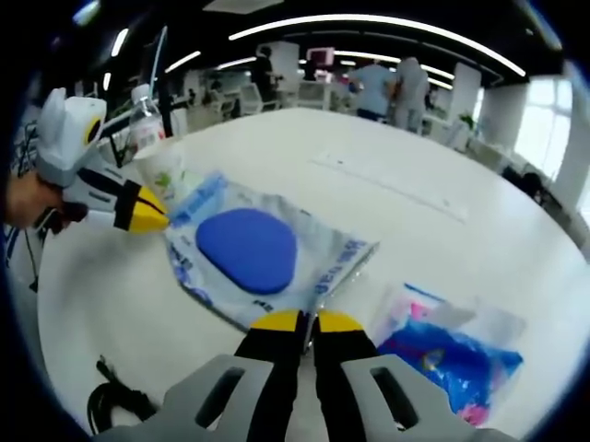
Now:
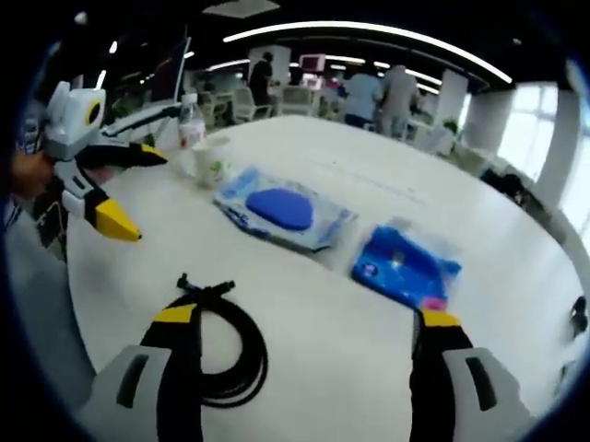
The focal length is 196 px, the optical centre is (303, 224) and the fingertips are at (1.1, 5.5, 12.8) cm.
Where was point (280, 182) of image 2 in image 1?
[253, 197]
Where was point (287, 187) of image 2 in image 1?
[261, 205]
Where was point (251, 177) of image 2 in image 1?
[212, 190]
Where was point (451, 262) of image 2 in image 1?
[510, 353]
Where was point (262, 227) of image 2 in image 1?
[204, 289]
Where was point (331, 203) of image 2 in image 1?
[330, 229]
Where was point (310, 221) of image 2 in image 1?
[290, 273]
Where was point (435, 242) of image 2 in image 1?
[491, 323]
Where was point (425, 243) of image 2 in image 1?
[476, 328]
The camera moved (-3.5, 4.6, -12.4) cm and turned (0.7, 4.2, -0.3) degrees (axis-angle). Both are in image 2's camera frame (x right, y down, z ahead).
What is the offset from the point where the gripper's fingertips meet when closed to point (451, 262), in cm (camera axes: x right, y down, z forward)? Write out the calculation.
Match in image 1: (510, 353)
Lens distortion: too large to triangulate
Estimated depth ≈ 18.8 cm
Right of the camera ≈ 18.2 cm
Down from the camera ≈ 4.8 cm
Offset = (right, down, depth) − fingertips = (18.2, 4.8, 18.8) − (1.1, 5.5, 12.8) = (17.1, -0.7, 6.0) cm
Between the fingers? no
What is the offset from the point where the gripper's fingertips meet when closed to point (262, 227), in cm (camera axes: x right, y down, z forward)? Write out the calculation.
Match in image 1: (204, 289)
Lens distortion: too large to triangulate
Estimated depth ≈ 25.1 cm
Right of the camera ≈ -5.4 cm
Down from the camera ≈ 0.4 cm
Offset = (right, down, depth) − fingertips = (-5.4, 0.4, 25.1) − (1.1, 5.5, 12.8) = (-6.5, -5.1, 12.3) cm
Between the fingers? no
